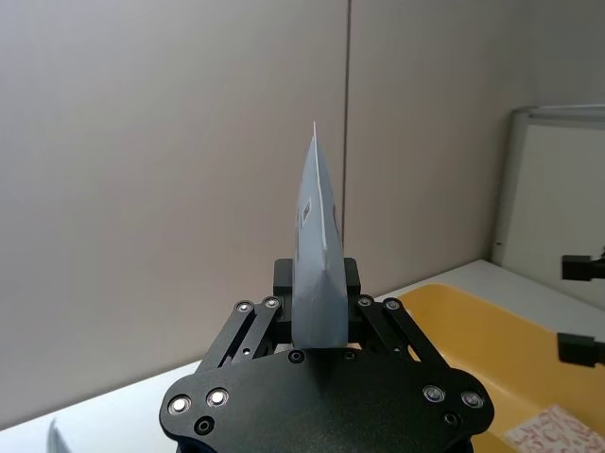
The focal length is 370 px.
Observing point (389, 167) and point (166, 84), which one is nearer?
point (166, 84)

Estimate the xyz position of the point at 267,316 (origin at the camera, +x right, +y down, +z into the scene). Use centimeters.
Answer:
(-1.4, 3.6, 15.0)

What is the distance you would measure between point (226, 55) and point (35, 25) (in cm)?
18.8

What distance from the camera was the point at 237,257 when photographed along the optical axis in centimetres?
58.1

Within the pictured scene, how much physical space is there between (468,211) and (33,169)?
82.1cm

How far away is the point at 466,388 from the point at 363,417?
0.111 ft

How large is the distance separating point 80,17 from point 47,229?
0.229 metres

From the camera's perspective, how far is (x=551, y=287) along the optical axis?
0.823 meters

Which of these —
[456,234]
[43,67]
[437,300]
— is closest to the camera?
[43,67]

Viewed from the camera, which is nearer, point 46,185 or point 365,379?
point 365,379

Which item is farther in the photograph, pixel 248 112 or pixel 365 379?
pixel 248 112

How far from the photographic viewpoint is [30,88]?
0.363 meters

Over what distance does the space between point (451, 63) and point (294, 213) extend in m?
0.368

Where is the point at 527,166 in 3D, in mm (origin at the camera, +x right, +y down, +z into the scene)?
(478, -131, 781)

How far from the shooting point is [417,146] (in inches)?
26.32

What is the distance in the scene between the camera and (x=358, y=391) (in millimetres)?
110

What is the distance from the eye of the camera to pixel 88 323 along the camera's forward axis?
48.3cm

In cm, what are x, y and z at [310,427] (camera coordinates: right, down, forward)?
(0.3, 5.4, 10.0)

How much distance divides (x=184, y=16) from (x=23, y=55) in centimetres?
16.2

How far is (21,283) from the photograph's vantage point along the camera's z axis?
0.425m

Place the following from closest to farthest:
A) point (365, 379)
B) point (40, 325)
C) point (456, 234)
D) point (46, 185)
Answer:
point (365, 379) → point (46, 185) → point (40, 325) → point (456, 234)

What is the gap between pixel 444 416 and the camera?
0.103 metres

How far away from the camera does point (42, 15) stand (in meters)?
0.346
